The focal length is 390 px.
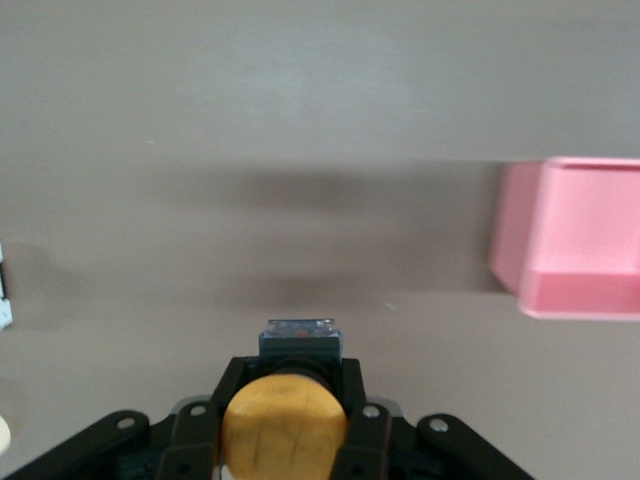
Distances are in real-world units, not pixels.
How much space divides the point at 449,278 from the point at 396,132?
0.131 metres

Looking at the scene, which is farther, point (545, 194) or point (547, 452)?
point (547, 452)

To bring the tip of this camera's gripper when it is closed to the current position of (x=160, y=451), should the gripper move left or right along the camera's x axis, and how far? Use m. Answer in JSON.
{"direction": "left", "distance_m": 0.034}

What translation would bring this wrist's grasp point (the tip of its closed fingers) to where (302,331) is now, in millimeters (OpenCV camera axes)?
(2, -21, 5)

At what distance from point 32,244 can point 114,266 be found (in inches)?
2.66

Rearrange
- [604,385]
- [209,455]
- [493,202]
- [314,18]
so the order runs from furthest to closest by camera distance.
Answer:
[604,385] > [493,202] > [314,18] > [209,455]

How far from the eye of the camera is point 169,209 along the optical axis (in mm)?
311

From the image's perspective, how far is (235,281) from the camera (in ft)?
1.076

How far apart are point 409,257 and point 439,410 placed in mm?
158

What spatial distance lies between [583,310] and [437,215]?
123 mm

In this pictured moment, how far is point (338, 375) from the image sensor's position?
14.8 centimetres

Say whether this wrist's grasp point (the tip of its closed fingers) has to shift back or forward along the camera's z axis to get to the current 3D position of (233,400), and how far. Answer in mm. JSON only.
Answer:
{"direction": "back", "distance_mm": 45}

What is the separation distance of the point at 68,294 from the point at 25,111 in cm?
14.9

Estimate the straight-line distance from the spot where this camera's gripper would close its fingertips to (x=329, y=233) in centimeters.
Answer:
16.9

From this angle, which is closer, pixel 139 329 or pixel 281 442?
pixel 281 442

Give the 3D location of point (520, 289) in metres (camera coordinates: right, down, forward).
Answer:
(0.142, 0.034, 0.276)

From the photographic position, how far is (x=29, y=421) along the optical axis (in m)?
0.361

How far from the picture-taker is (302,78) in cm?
28.7

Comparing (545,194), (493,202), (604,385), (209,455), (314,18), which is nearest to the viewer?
(209,455)

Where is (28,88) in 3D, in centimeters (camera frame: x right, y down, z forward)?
(-21.8, -11.4, 28.4)

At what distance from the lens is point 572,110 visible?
0.296m

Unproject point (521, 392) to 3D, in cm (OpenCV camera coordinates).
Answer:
(18.9, 14.3, 36.4)

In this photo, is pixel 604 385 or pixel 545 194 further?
pixel 604 385

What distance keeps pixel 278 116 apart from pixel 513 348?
0.948ft

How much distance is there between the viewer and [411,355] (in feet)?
1.149

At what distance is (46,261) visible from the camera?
32.0 centimetres

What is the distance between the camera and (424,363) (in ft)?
1.157
